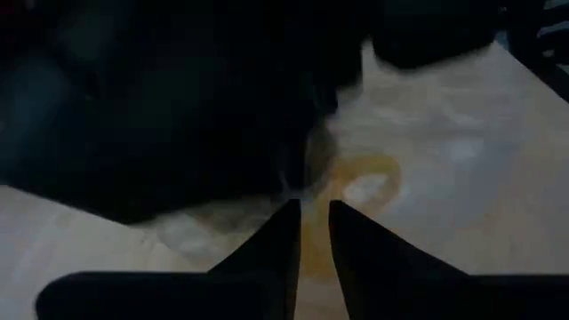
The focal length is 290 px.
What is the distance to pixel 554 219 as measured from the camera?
0.620 ft

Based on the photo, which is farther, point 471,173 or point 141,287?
point 471,173

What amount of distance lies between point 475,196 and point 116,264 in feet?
1.04

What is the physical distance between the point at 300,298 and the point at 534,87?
11.18 inches

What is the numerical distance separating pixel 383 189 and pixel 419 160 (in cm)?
4.4

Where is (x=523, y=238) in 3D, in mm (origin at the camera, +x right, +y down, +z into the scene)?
(155, 50, 187)

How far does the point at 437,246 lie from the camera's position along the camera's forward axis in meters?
0.20

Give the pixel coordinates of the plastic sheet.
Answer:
(309, 178)

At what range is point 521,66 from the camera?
28.8 centimetres

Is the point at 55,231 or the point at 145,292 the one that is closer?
the point at 145,292

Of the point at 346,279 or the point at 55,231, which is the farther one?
the point at 55,231

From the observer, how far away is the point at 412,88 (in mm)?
314

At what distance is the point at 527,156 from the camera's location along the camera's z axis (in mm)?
223

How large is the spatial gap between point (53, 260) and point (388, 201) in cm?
34.2

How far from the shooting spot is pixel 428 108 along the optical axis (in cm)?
28.6

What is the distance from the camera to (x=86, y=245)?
0.30m

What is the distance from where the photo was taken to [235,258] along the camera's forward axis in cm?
6.5

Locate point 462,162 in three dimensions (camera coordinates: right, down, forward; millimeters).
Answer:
(145, 0, 236)
